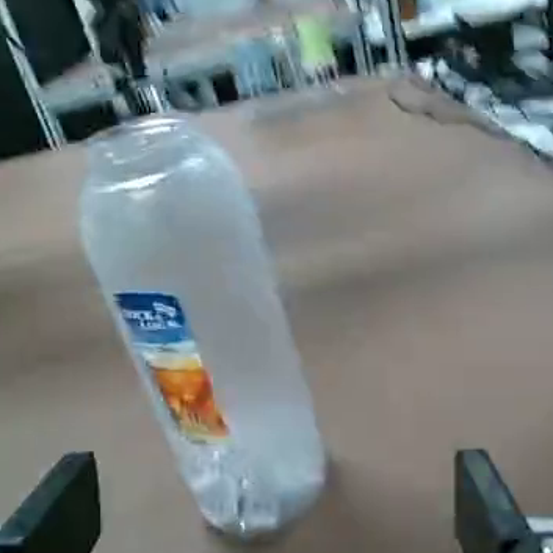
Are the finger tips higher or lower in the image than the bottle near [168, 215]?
Lower.
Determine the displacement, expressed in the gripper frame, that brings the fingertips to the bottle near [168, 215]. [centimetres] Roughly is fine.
6 cm to the left, 5 cm up, 13 cm forward.
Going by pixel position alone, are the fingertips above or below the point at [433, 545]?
Above.
